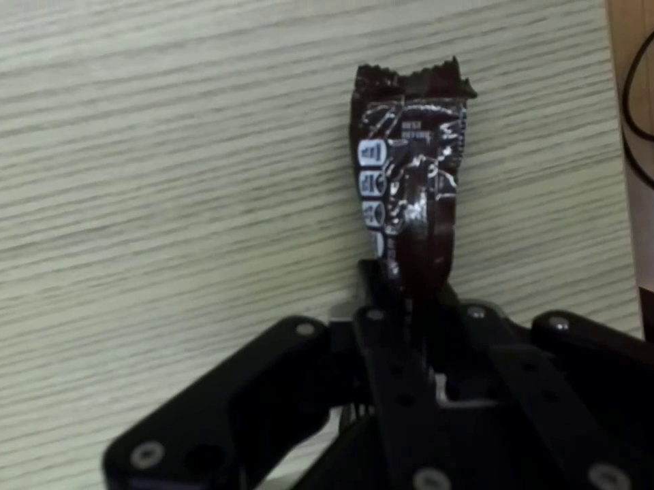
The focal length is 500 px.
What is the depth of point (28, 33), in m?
0.153
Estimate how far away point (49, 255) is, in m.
0.167
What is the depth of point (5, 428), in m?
0.177
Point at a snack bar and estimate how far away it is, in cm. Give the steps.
Location: (412, 180)
Edge pixels: (387, 283), (417, 71)
Size in the image = √((417 − 387)² + (283 − 71)²) = 214 px
Actual size ≈ 6.2 cm
Distance from the camera = focal length × actual size ÷ size in the image = 500 × 6.2 ÷ 214 = 14.5 cm
